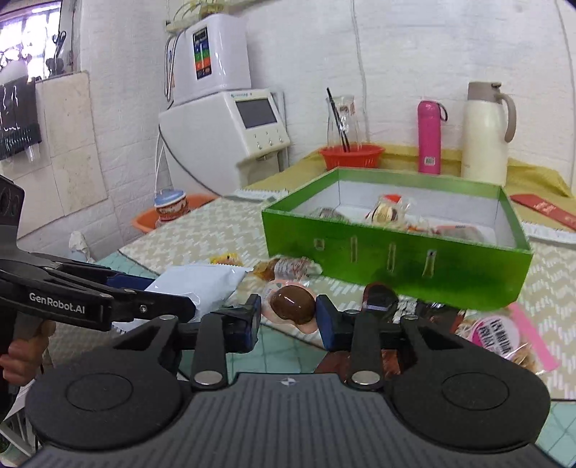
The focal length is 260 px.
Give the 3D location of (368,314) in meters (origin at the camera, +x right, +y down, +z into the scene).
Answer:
(0.030, 0.030, 0.096)

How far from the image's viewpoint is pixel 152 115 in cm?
94.6

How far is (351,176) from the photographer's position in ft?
1.432

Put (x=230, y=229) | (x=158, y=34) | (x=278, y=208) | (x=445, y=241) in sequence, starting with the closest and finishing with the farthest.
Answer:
(x=445, y=241), (x=278, y=208), (x=230, y=229), (x=158, y=34)

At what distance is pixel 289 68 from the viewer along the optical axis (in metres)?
0.789

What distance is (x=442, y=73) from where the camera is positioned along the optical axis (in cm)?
54.9

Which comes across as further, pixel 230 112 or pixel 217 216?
pixel 230 112

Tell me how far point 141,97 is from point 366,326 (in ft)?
3.877

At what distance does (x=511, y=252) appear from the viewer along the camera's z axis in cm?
16.0

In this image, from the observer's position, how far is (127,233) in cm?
96.2

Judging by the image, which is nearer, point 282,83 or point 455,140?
point 455,140

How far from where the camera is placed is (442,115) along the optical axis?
589 millimetres

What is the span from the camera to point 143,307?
0.128 m

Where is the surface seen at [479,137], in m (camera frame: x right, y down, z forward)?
(0.451, -0.229, 0.488)

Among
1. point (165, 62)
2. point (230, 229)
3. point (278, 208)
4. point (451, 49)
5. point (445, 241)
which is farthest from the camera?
point (165, 62)

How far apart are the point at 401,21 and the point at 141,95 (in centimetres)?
99.5

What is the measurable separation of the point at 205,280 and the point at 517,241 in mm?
290

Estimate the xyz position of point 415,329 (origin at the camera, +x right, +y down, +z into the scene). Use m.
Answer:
(0.041, 0.031, 0.077)

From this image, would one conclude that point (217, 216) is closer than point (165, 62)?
Yes

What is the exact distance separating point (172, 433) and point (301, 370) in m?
0.164

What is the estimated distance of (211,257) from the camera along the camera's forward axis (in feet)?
1.172

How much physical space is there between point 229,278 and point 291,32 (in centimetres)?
88.3

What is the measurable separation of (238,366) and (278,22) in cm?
99.4
